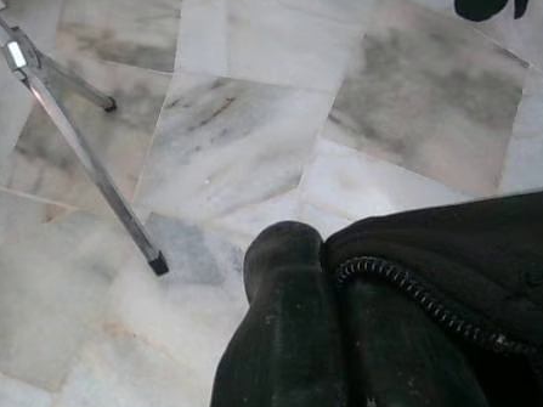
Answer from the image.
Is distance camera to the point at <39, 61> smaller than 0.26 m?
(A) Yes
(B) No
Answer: (B)
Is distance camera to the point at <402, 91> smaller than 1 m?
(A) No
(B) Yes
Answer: (B)
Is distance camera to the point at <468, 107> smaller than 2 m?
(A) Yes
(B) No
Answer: (A)
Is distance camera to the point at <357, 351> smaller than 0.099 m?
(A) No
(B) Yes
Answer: (B)
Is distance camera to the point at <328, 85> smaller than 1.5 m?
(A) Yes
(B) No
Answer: (A)
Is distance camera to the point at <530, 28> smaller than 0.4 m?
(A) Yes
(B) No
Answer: (B)
